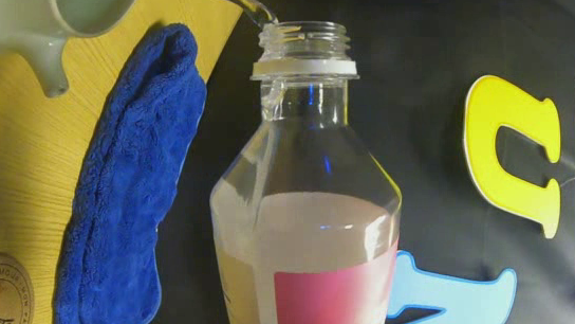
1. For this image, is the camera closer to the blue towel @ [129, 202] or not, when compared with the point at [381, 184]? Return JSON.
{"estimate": false}
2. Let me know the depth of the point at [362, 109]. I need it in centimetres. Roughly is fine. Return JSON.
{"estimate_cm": 55}
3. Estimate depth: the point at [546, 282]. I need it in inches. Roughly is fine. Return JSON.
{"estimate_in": 20}
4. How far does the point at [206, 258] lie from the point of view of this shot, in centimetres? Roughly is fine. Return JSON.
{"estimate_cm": 45}
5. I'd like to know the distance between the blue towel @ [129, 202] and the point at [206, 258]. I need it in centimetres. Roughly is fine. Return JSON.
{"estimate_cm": 22}
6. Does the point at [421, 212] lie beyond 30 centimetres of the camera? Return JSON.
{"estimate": true}
